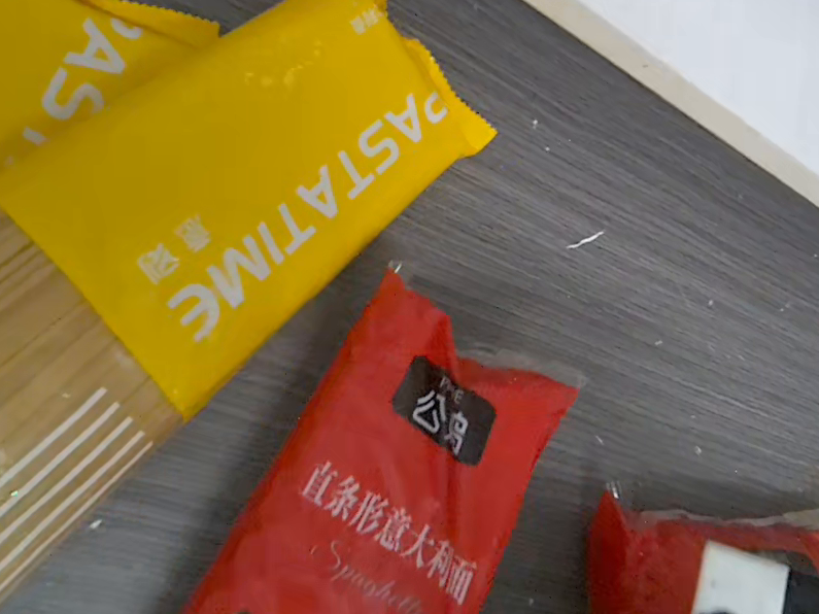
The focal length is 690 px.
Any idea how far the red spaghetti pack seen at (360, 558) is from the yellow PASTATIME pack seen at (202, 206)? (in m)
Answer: 0.112
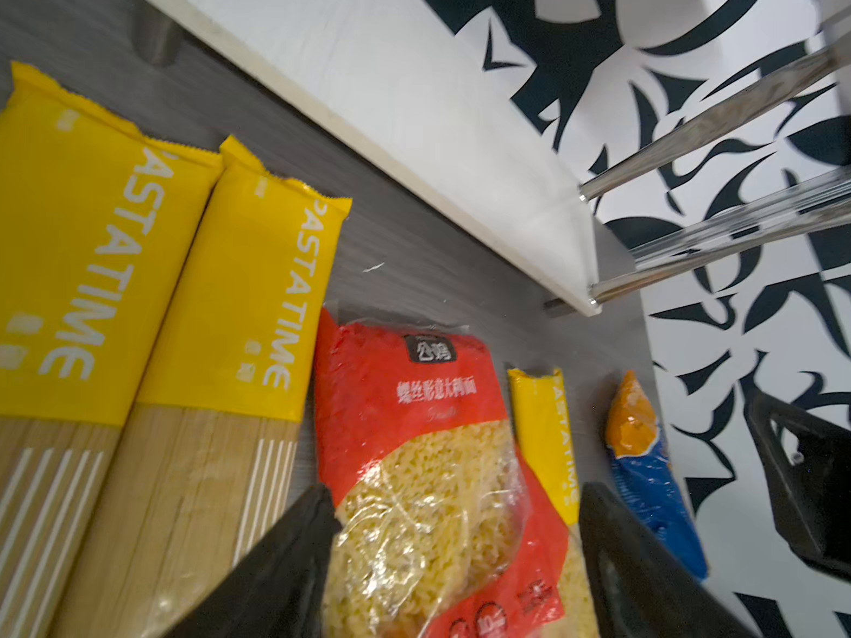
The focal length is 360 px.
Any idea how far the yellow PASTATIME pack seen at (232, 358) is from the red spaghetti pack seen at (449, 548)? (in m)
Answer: 0.175
